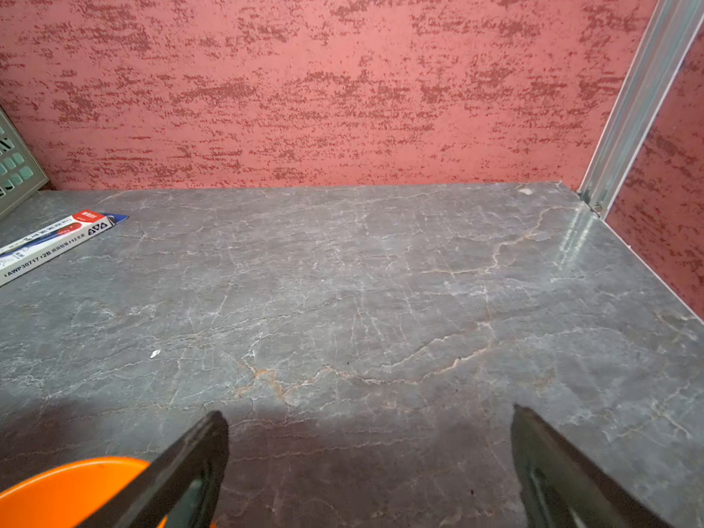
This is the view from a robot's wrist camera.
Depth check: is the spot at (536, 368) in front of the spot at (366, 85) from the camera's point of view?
yes
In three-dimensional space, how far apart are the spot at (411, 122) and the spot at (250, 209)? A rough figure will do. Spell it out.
two hundred fifty-one millimetres
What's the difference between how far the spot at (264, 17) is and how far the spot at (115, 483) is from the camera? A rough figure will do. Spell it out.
two hundred thirty-seven millimetres
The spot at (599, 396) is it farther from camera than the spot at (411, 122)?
no
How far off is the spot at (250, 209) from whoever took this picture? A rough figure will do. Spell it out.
four hundred thirteen millimetres
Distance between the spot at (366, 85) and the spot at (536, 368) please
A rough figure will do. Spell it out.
three hundred fifty-nine millimetres
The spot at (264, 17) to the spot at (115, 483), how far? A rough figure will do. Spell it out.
four hundred twenty-nine millimetres
